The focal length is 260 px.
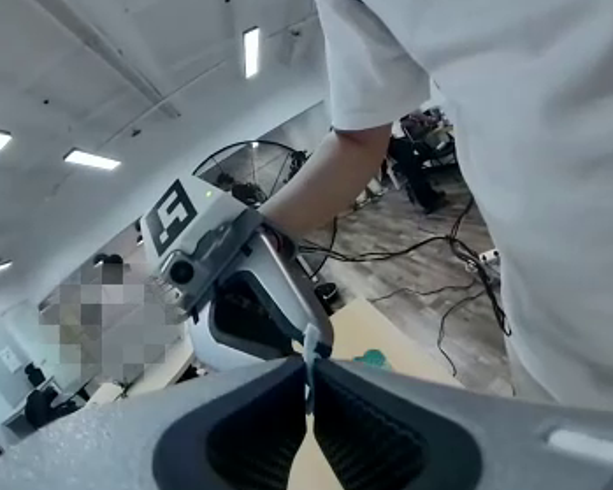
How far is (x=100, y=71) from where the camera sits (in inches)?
95.68

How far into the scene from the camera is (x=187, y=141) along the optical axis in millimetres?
4686

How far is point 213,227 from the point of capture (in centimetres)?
20.3

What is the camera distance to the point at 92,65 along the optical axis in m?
2.25

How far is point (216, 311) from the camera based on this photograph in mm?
186

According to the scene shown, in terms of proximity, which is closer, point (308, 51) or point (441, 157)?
point (441, 157)

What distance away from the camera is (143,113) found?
11.721 ft

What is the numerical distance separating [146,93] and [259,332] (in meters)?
4.67

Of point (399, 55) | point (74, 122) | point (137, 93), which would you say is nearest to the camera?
point (399, 55)

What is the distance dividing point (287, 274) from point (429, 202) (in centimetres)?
319.2

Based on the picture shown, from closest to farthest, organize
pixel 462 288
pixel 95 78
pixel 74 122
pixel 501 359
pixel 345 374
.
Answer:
pixel 345 374
pixel 501 359
pixel 462 288
pixel 95 78
pixel 74 122

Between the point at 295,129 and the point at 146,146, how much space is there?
3027 millimetres

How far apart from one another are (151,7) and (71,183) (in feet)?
12.26

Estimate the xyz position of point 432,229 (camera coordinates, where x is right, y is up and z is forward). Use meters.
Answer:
(1.281, 0.151, 2.525)

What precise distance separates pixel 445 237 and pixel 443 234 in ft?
0.25

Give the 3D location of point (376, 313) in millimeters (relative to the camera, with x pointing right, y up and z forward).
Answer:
(177, -175, 650)

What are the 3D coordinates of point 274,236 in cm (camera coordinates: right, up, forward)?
(-2.6, 0.7, 21.8)

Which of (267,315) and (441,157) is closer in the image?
(267,315)

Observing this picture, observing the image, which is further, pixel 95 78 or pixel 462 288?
pixel 95 78

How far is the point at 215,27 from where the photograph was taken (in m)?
2.87

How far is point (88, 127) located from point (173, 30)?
6.942 feet

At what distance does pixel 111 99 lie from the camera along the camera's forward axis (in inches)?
120.69

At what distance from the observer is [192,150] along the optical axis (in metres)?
4.74
